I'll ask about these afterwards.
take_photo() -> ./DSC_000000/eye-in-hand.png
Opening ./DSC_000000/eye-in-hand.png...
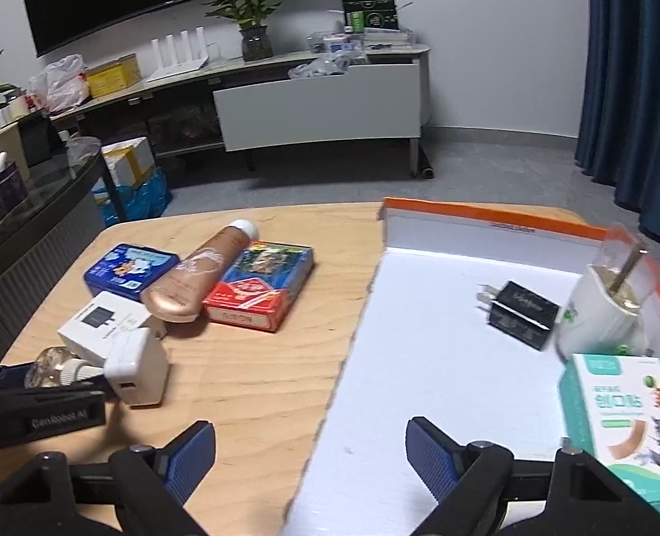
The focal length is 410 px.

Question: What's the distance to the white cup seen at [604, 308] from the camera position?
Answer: 0.204 metres

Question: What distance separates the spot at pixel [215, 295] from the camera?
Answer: 0.307 metres

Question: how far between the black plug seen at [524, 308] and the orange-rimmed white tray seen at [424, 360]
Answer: 0.079 metres

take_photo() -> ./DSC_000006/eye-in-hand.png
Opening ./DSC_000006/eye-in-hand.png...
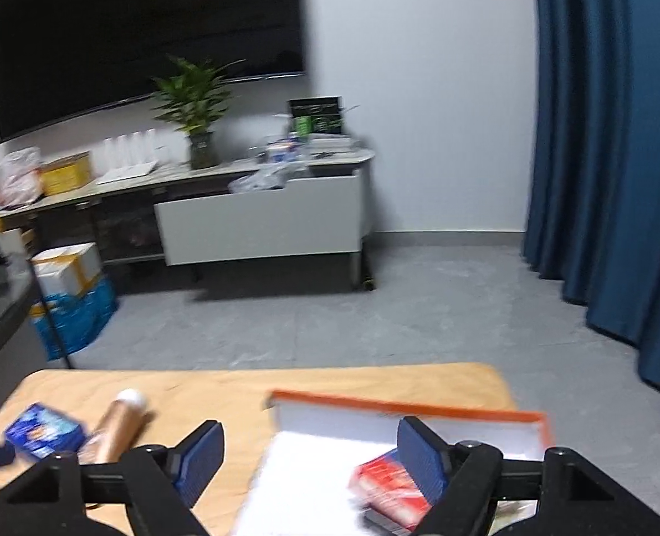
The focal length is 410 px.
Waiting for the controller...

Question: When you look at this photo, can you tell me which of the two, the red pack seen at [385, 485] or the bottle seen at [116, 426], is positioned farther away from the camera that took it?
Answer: The bottle

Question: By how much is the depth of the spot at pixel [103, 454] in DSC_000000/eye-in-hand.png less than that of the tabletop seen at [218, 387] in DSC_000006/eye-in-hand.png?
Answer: 0.190 metres

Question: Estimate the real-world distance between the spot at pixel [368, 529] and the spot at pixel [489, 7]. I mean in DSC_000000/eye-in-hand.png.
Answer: 1.724 metres

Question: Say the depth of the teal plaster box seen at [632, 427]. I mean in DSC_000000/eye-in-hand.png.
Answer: 0.165 metres

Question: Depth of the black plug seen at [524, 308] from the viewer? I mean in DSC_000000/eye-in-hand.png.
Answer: 0.260 metres

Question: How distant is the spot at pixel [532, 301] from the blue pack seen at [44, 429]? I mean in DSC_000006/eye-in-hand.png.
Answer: 1.426 metres

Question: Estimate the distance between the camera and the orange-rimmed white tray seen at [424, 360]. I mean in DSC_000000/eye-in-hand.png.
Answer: 0.258 metres

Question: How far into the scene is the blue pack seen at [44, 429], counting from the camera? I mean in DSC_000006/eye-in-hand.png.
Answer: 0.297 metres

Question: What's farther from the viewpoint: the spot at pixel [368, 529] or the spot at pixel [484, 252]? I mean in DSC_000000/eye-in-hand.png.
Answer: The spot at pixel [484, 252]

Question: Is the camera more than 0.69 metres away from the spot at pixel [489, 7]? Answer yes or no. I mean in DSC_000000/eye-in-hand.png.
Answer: Yes

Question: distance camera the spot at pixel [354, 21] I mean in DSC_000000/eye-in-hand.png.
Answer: 1.327 metres

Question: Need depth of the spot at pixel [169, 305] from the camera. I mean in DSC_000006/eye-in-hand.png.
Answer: 1.395 metres

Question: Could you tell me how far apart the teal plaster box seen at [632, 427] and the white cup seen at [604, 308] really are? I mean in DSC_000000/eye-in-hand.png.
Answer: 0.071 metres

